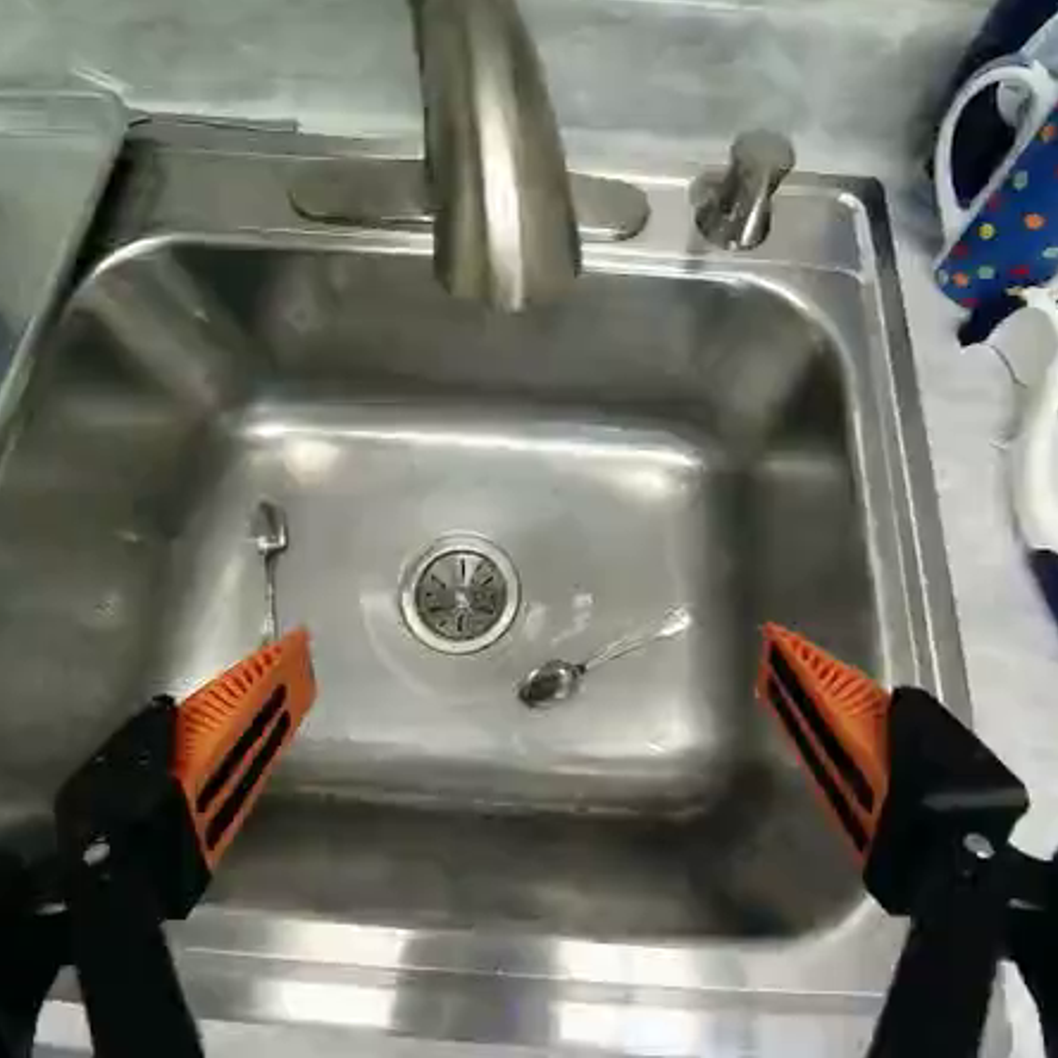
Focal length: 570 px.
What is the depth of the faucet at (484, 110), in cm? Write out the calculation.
Actual size ≈ 4.1 cm
Endpoints: (426, 118), (551, 102)
Size in pixels = √((551 − 426)² + (118 − 102)²) = 126 px
Distance = focal length × actual size ÷ size in pixels = 570 × 4.1 ÷ 126 = 18.5 cm
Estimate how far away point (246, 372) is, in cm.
54.3
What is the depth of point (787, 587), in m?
0.422
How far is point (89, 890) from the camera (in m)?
0.097
